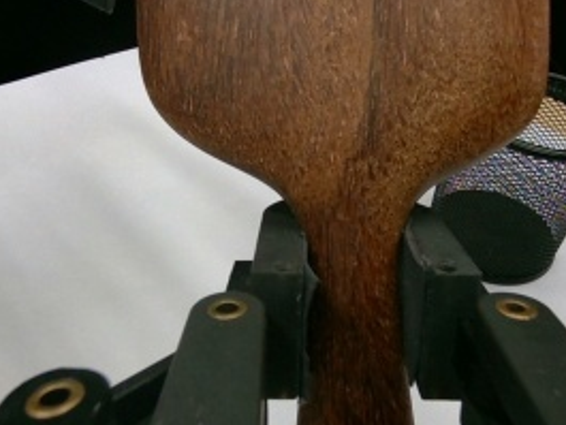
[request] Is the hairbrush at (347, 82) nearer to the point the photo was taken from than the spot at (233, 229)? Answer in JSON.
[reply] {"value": true}
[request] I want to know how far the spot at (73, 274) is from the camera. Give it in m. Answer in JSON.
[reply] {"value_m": 0.278}
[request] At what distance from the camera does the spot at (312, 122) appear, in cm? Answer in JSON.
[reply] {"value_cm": 7.2}
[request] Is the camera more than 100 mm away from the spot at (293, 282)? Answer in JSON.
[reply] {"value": false}
